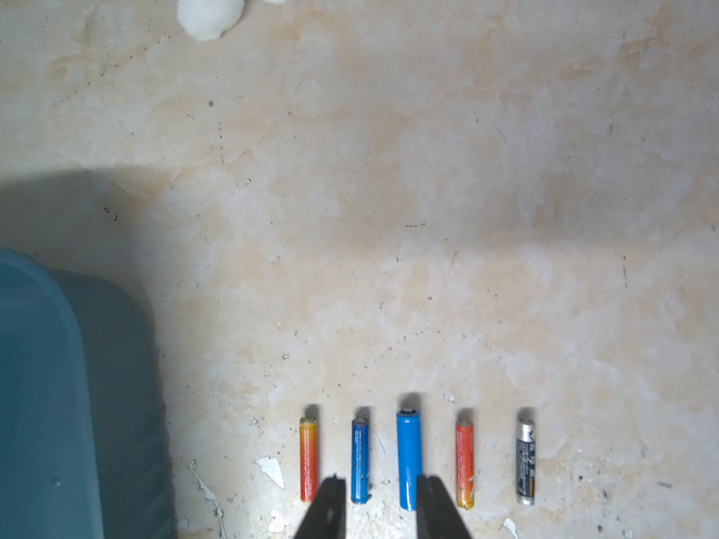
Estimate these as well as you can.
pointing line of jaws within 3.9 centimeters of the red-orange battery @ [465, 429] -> no
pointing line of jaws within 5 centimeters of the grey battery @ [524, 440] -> no
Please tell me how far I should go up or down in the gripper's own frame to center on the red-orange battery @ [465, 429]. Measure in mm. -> down 69 millimeters
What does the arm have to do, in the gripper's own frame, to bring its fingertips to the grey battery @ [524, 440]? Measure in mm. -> right 88 millimeters, down 74 millimeters, forward 87 millimeters
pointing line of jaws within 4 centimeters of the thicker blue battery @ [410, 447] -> no
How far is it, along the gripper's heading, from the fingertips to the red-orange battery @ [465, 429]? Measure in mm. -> 90 millimeters
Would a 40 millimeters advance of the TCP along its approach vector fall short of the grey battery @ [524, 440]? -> yes
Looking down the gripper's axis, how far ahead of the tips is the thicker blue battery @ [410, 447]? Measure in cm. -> 8.4 centimeters
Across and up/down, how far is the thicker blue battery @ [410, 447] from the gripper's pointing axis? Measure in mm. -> right 25 millimeters, down 76 millimeters
